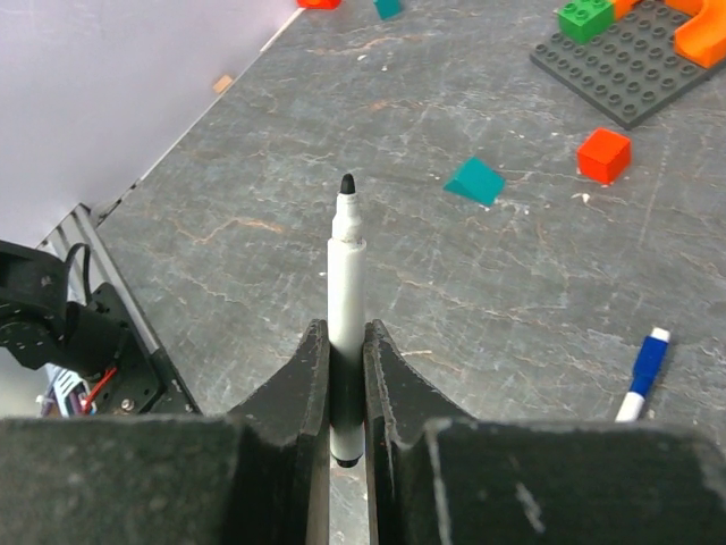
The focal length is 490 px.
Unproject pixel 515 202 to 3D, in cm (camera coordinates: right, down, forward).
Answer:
(11.9, -5.4, 38.4)

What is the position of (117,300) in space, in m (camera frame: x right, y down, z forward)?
(-0.274, 0.031, 0.540)

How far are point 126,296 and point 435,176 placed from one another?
0.37m

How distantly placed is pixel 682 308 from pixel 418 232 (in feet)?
0.64

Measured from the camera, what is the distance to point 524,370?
0.32 metres

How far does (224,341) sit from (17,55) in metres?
0.46

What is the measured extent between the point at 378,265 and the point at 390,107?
18.8cm

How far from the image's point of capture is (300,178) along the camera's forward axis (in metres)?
0.52

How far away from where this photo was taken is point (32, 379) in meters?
0.56

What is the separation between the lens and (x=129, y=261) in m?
0.58

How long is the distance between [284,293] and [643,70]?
34.4 cm

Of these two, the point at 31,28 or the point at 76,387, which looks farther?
the point at 31,28

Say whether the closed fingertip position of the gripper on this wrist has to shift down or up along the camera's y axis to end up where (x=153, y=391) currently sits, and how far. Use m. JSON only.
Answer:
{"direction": "down", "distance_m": 0.092}

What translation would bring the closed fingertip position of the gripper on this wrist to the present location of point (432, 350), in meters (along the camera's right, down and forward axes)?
(0.054, 0.039, 0.206)

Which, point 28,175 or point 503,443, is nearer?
point 503,443

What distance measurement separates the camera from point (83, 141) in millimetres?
675

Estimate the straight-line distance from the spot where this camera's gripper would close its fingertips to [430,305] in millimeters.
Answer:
231

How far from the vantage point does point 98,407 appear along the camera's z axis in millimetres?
470

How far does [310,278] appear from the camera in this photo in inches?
17.37

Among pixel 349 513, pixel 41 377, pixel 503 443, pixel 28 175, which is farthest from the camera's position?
pixel 28 175

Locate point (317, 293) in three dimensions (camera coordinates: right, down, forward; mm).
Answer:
(-40, 18, 429)

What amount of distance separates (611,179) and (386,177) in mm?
191

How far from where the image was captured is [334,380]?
0.10 m

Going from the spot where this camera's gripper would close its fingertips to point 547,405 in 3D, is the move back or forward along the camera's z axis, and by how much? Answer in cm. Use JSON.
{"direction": "forward", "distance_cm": 15.4}

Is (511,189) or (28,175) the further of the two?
(28,175)

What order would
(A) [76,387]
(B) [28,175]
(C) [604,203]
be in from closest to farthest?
1. (C) [604,203]
2. (A) [76,387]
3. (B) [28,175]

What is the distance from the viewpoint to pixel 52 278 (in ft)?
1.39
